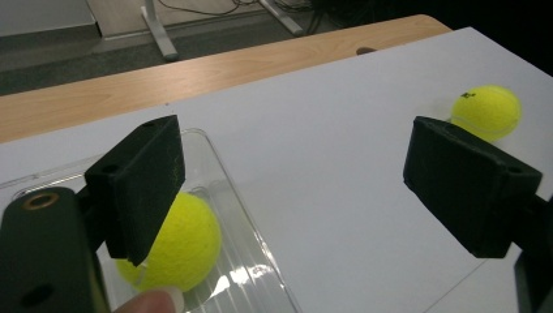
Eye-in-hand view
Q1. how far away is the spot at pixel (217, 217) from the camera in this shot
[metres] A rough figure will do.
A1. 0.24

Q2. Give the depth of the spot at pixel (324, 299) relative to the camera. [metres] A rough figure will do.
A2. 0.21

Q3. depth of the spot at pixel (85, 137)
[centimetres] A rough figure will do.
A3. 28

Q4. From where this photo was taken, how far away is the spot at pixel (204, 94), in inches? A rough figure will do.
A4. 13

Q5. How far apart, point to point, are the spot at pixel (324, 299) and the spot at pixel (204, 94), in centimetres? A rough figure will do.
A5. 25

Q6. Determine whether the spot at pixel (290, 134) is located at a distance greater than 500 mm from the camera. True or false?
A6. false

